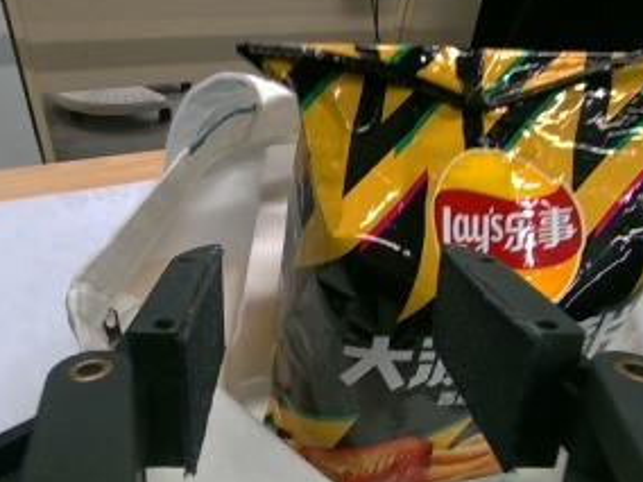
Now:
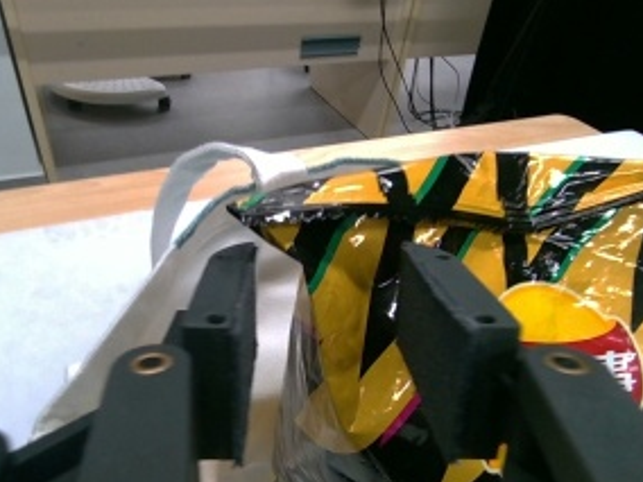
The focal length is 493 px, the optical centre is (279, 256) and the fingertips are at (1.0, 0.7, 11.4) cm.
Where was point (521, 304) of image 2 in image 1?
[478, 164]
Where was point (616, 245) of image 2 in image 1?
[558, 122]
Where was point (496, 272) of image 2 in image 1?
[454, 143]
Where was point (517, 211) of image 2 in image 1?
[474, 94]
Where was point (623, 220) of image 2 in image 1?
[563, 100]
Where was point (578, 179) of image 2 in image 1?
[523, 69]
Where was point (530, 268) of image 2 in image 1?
[486, 138]
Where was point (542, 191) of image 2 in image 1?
[494, 78]
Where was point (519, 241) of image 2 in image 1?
[476, 116]
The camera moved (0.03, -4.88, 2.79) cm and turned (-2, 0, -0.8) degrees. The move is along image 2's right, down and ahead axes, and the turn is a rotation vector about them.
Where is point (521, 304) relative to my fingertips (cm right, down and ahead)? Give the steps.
Same point in image 1: (478, 164)
Lens distortion: small
Without the rotation = (478, 164) rotated by (2, 0, 0.8) degrees = (481, 149)
Shift in y = 149 − 304 = -155 px
Pixels from centre = 149 − 256 = -107 px
Depth = (focal length × move down − pixels from centre × move ahead) ÷ shift = (493 × (-4.88) − (-107) × 2.79) ÷ (-155) = (-2405.84 − (-298.53)) ÷ (-155) = -2107.31 ÷ (-155) = 13.6 cm
Right of the camera = (x − centre x) × depth ÷ focal length = (521 − 279) × 13.6 ÷ 493 = 6.7 cm
Down from the camera = (y − centre y) × depth ÷ focal length = (304 − 256) × 13.6 ÷ 493 = 1.3 cm
Offset = (right, down, depth) − fingertips = (6.7, 1.3, 13.6) − (1.0, 0.7, 11.4) = (5.7, 0.6, 2.2) cm
Between the fingers? no
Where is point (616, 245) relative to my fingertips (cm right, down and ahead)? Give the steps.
Same point in image 1: (558, 122)
Lens distortion: small
Without the rotation = (558, 122) rotated by (2, 0, 0.8) degrees = (563, 107)
Shift in y = 107 − 245 = -138 px
Pixels from centre = 107 − 256 = -149 px
Depth = (focal length × move down − pixels from centre × move ahead) ÷ shift = (493 × (-4.88) − (-149) × 2.79) ÷ (-138) = (-2405.84 − (-415.71)) ÷ (-138) = -1990.13 ÷ (-138) = 14.4 cm
Right of the camera ≈ 10.0 cm
Down from the camera ≈ -0.3 cm
Offset = (right, down, depth) − fingertips = (10.0, -0.3, 14.4) − (1.0, 0.7, 11.4) = (9.0, -1.0, 3.0) cm
Between the fingers? no
